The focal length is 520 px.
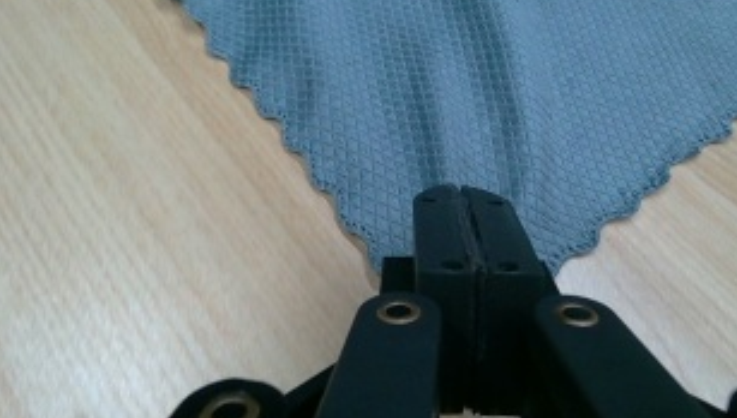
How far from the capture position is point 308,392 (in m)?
0.07

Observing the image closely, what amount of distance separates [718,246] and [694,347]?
1.08 inches

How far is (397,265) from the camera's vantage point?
88mm

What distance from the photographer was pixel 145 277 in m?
0.12

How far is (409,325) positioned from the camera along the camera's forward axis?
6.8 cm

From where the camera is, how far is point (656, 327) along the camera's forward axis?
0.357 feet

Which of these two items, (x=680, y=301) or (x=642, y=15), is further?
(x=642, y=15)

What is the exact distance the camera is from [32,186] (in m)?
0.13

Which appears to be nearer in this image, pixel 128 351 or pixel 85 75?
pixel 128 351

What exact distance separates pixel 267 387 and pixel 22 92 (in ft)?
0.41

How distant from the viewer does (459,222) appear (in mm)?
90

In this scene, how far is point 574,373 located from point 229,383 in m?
0.04

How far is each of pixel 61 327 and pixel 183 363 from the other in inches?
1.07

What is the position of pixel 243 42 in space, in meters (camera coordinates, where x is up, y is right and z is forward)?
(0.047, -0.034, 0.149)

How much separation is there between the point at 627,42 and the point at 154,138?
0.13 metres

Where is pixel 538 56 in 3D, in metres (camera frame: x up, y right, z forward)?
(0.043, 0.048, 0.142)

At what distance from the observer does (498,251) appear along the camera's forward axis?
0.263ft

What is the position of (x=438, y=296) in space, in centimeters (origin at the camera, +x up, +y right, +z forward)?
(-1.3, 1.0, 7.7)

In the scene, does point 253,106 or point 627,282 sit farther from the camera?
point 253,106

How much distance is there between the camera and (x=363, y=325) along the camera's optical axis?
0.07 meters

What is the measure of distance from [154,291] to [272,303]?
0.03 m
